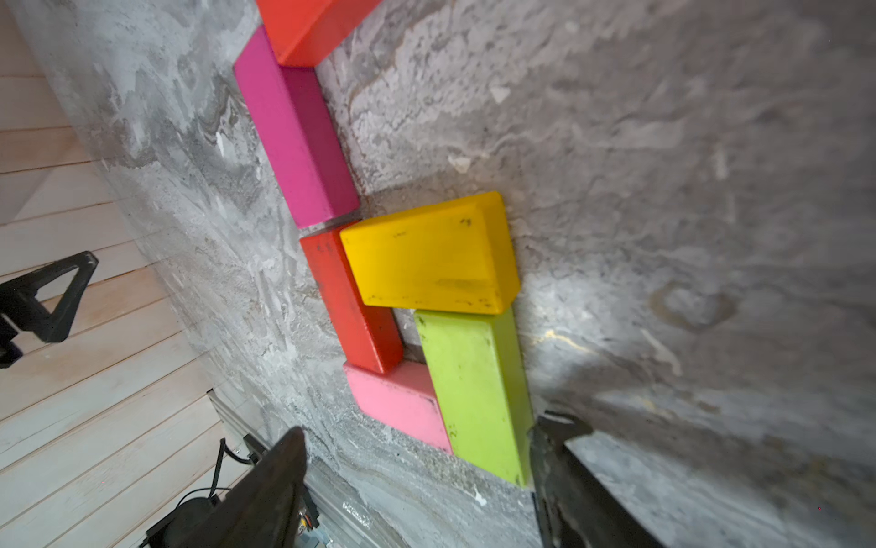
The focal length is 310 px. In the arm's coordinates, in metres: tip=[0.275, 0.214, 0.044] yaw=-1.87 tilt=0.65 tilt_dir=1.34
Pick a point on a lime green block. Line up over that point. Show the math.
Lime green block: pixel (473, 389)
Spot straight below the gripper: (458, 398)
Error right in the picture: about 0.006 m
Error up in the picture: about 0.008 m
Picture right, in the arm's axes = (cos(yaw), sin(yaw)) = (cos(-1.87), sin(-1.87)) = (-0.295, -0.956)
Picture up, in the arm's axes = (-sin(yaw), cos(yaw)) = (0.956, -0.295)
Move = error right * picture right + error up * picture up = 0.006 * (-0.295, -0.956) + 0.008 * (0.956, -0.295) = (0.006, -0.008) m
Goal = tip + move = (0.275, 0.214) + (0.006, -0.008) = (0.281, 0.206) m
Distance to move = sqrt(0.006^2 + (-0.008)^2) = 0.010 m
Lined up to begin with (within 0.02 m)? 0.010 < 0.02, so yes
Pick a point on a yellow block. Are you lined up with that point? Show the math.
Yellow block: pixel (432, 256)
Spot straight below the gripper: (458, 398)
Error right in the picture: about -0.011 m
Error up in the picture: about 0.050 m
Picture right, in the arm's axes = (cos(yaw), sin(yaw)) = (cos(-1.87), sin(-1.87)) = (-0.295, -0.956)
Picture up, in the arm's axes = (-sin(yaw), cos(yaw)) = (0.956, -0.295)
Move = error right * picture right + error up * picture up = -0.011 * (-0.295, -0.956) + 0.050 * (0.956, -0.295) = (0.051, -0.004) m
Goal = tip + move = (0.275, 0.214) + (0.051, -0.004) = (0.326, 0.210) m
Distance to move = sqrt(0.051^2 + (-0.004)^2) = 0.051 m
Lined up (within 0.02 m)? 0.051 >= 0.02, so no
